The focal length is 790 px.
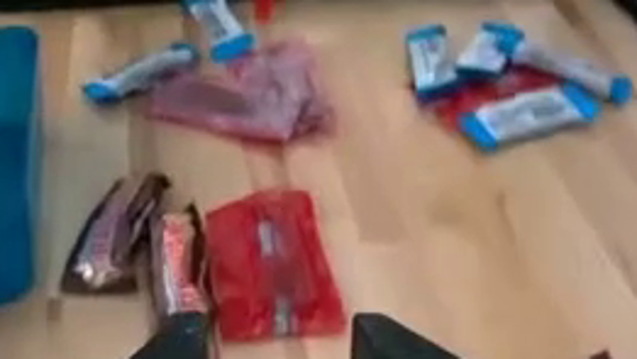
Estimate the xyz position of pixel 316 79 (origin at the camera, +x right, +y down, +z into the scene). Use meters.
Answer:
(-0.004, -0.072, 0.581)

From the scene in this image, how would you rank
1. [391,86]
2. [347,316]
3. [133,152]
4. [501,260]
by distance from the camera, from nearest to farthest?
1. [347,316]
2. [501,260]
3. [133,152]
4. [391,86]

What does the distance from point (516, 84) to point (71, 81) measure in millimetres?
315

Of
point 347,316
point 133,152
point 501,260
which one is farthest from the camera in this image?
point 133,152

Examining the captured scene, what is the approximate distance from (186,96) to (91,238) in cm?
16.3

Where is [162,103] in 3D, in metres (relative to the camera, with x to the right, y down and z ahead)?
(-0.109, -0.052, 0.542)

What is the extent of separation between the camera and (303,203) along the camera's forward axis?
1.539 feet

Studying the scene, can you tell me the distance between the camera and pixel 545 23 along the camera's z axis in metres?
0.665

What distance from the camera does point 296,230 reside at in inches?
17.55

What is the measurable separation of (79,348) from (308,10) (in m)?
0.374

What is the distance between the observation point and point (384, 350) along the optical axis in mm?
92

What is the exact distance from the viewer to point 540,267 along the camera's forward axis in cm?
44.9

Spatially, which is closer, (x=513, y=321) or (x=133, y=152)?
(x=513, y=321)

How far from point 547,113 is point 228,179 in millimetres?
219

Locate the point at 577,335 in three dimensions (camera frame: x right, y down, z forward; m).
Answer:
(0.128, 0.079, 0.414)

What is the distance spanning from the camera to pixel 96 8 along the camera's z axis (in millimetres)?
645

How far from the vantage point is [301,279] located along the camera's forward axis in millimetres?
417

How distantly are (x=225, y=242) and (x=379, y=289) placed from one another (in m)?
0.086

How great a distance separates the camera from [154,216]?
0.430 meters

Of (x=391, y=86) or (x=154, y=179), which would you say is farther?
(x=391, y=86)

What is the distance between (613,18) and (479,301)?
0.352 meters

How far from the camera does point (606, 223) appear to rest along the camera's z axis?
482 mm

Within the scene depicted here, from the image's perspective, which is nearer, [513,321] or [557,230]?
[513,321]
